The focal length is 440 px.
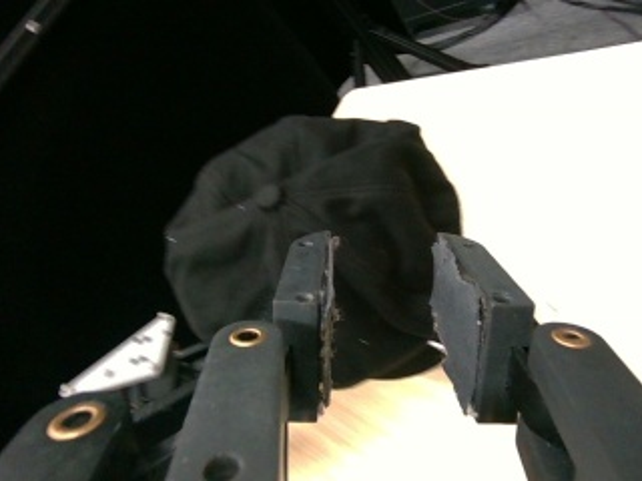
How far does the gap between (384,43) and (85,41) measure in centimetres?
91.0

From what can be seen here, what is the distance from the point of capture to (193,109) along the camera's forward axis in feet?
4.21

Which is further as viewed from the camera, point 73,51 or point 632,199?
point 73,51

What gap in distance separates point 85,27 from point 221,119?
404mm

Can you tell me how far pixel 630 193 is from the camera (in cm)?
36.4

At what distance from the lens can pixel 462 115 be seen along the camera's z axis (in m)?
0.55

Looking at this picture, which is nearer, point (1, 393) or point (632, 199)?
point (632, 199)

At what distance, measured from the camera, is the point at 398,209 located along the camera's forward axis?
270 mm

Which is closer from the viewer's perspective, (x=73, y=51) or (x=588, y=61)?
(x=588, y=61)

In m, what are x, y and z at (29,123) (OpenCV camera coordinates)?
(-0.680, -0.274, 1.048)

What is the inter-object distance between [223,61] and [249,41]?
0.369 feet

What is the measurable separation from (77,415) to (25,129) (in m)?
1.22

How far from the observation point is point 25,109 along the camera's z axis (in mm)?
1039

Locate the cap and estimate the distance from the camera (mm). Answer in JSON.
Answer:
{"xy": [319, 211], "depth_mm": 273}

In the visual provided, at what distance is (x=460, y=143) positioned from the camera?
528 mm

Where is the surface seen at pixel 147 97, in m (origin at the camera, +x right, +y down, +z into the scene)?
(-0.467, -0.388, 1.199)

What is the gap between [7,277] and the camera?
1089 millimetres

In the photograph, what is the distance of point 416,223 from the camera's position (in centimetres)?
27.6
